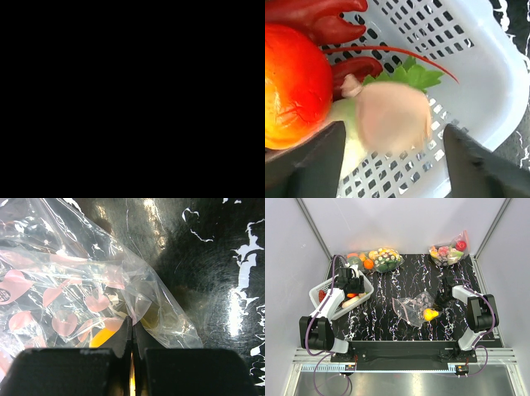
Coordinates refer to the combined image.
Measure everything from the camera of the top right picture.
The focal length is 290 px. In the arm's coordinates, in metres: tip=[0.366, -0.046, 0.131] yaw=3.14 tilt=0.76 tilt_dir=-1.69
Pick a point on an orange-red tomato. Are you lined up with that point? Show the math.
Orange-red tomato: at (266, 82)
Where the gripper would land if it went straight down: (388, 115)
Error right in the image ~ -0.068 m
Error up in the image ~ 0.022 m
Image right, in the arm's axes = (cos(yaw), sin(yaw)) = (cos(3.14), sin(3.14)) = (-1.000, 0.002)
Image up, in the arm's axes = (-sin(yaw), cos(yaw)) = (-0.002, -1.000)
Move = error right * image right + error up * image up = -0.068 * (-1.000, 0.002) + 0.022 * (-0.002, -1.000) = (0.068, -0.022) m
New position = tip + move = (0.366, -0.046) + (0.068, -0.022) = (0.434, -0.068) m
Distance to move = sqrt(0.068**2 + (-0.022)**2) = 0.071 m
Lined up (within 0.02 m)? 0.071 >= 0.02, so no
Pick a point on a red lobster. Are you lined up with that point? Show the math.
Red lobster: at (307, 7)
Where the gripper would land if it went straight down: (388, 115)
Error right in the image ~ -0.055 m
Error up in the image ~ 0.071 m
Image right, in the arm's axes = (cos(yaw), sin(yaw)) = (cos(3.14), sin(3.14)) = (-1.000, 0.002)
Image up, in the arm's axes = (-sin(yaw), cos(yaw)) = (-0.002, -1.000)
Move = error right * image right + error up * image up = -0.055 * (-1.000, 0.002) + 0.071 * (-0.002, -1.000) = (0.055, -0.071) m
New position = tip + move = (0.366, -0.046) + (0.055, -0.071) = (0.421, -0.117) m
Distance to move = sqrt(0.055**2 + (-0.071)**2) = 0.090 m
Lined up (within 0.02 m)? 0.090 >= 0.02, so no
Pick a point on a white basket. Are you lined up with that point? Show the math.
White basket: at (487, 59)
Where the gripper would land if it went straight down: (388, 115)
Error right in the image ~ 0.056 m
Error up in the image ~ 0.036 m
Image right, in the arm's axes = (cos(yaw), sin(yaw)) = (cos(3.14), sin(3.14)) = (-1.000, 0.002)
Image up, in the arm's axes = (-sin(yaw), cos(yaw)) = (-0.002, -1.000)
Move = error right * image right + error up * image up = 0.056 * (-1.000, 0.002) + 0.036 * (-0.002, -1.000) = (-0.056, -0.036) m
New position = tip + move = (0.366, -0.046) + (-0.056, -0.036) = (0.310, -0.082) m
Distance to move = sqrt((-0.056)**2 + (-0.036)**2) = 0.067 m
Lined up (within 0.02 m)? 0.067 >= 0.02, so no
